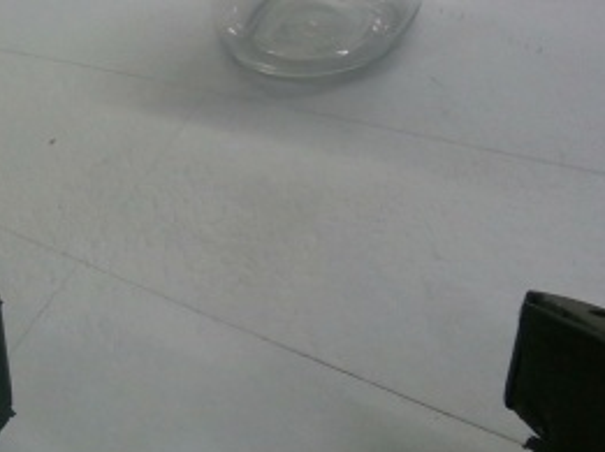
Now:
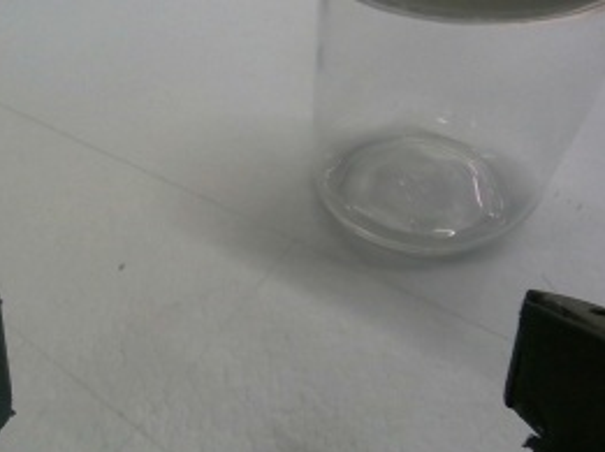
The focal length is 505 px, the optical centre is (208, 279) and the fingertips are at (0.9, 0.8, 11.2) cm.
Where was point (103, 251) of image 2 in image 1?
[33, 133]
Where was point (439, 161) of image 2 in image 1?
[334, 5]
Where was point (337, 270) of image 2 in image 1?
[248, 105]
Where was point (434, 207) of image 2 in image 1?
[330, 35]
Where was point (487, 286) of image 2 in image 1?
[382, 93]
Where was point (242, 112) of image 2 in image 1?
out of view
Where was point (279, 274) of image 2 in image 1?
[196, 120]
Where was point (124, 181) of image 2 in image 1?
[45, 74]
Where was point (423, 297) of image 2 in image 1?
[329, 114]
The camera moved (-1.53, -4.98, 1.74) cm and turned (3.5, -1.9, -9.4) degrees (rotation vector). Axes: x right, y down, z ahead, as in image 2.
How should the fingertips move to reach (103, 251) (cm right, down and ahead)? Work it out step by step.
In image 1: (33, 133)
Lens distortion: small
Corrected for the turn = (33, 133) rotated by (-3.5, 1.9, 9.4) degrees = (77, 143)
Shift in y = 143 - 251 = -108 px
Pixels from centre = 143 - 279 = -136 px
Depth = (focal length · move down - pixels from centre · move ahead) / shift = (505 · (-4.98) - (-136) · 1.74) / (-108) = (-2514.9 - (-236.64)) / (-108) = -2278.26 / (-108) = 21.1 cm
Right of the camera = (x - centre x) · depth / focal length = (103 - 208) · 21.1 / 505 = -4.4 cm
Down from the camera = (y - centre y) · depth / focal length = (251 - 279) · 21.1 / 505 = -1.2 cm
Offset = (right, down, depth) - fingertips = (-4.4, -1.2, 21.1) - (0.9, 0.8, 11.2) = (-5.3, -2.0, 9.9) cm
Would the fingertips close on that exact spot? no
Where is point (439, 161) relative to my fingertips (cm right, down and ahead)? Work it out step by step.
In image 1: (334, 5)
Lens distortion: small
Corrected for the turn = (334, 5) rotated by (-3.5, 1.9, 9.4) degrees = (388, 66)
Shift in y = 66 - 161 = -95 px
Pixels from centre = 66 - 279 = -213 px
Depth = (focal length · move down - pixels from centre · move ahead) / shift = (505 · (-4.98) - (-213) · 1.74) / (-95) = (-2514.9 - (-370.62)) / (-95) = -2144.28 / (-95) = 22.6 cm
Right of the camera = (x - centre x) · depth / focal length = (439 - 208) · 22.6 / 505 = 10.3 cm
Down from the camera = (y - centre y) · depth / focal length = (161 - 279) · 22.6 / 505 = -5.3 cm
Offset = (right, down, depth) - fingertips = (10.3, -5.3, 22.6) - (0.9, 0.8, 11.2) = (9.4, -6.1, 11.4) cm
Would the fingertips close on that exact spot? no
